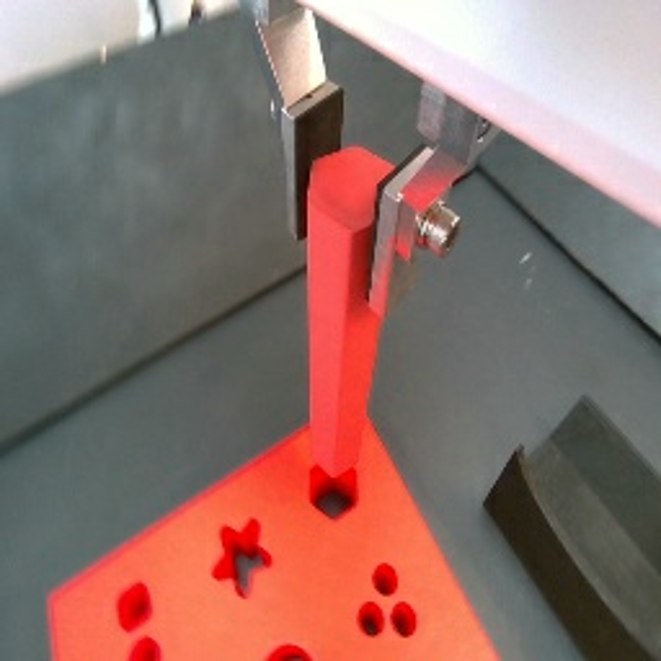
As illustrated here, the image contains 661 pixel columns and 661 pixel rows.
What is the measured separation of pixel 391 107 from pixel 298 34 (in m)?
0.361

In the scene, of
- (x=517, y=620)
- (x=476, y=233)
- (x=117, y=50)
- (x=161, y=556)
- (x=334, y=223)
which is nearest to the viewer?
(x=334, y=223)

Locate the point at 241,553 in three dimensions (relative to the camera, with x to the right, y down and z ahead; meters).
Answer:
(-0.059, 0.121, 0.294)

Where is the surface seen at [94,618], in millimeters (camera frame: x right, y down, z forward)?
(-141, 132, 247)

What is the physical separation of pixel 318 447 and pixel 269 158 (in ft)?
0.863

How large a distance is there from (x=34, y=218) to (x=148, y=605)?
0.852 ft

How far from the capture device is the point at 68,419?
14.52 inches

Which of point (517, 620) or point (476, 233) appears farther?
point (476, 233)

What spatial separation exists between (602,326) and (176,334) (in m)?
0.426

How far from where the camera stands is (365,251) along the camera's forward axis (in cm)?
13.7

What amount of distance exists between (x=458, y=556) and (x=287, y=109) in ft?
0.910

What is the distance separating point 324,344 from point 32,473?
31.5 centimetres

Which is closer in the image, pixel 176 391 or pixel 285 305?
pixel 176 391

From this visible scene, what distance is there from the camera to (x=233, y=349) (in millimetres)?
401

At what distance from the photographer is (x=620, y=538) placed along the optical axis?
30.3cm

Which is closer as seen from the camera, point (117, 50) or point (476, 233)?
point (117, 50)

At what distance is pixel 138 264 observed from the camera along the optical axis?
379 millimetres

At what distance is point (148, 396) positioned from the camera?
14.91 inches

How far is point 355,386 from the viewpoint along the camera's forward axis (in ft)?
0.636

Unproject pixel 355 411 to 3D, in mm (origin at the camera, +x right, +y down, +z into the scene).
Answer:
(17, 31, 211)

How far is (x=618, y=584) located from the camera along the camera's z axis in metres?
0.288

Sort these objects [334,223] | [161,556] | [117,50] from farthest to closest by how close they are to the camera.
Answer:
[117,50] → [161,556] → [334,223]

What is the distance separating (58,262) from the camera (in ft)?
1.161
